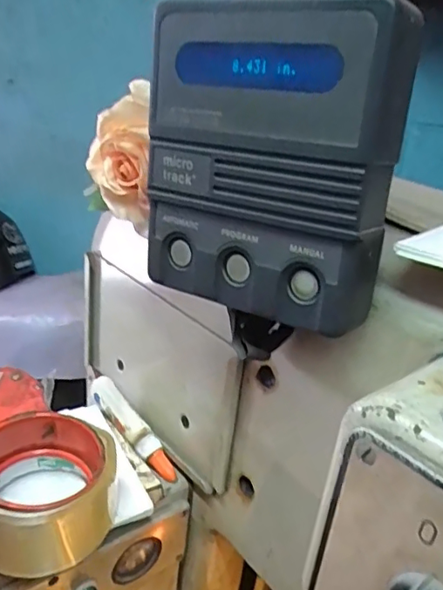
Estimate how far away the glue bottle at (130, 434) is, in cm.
45.8
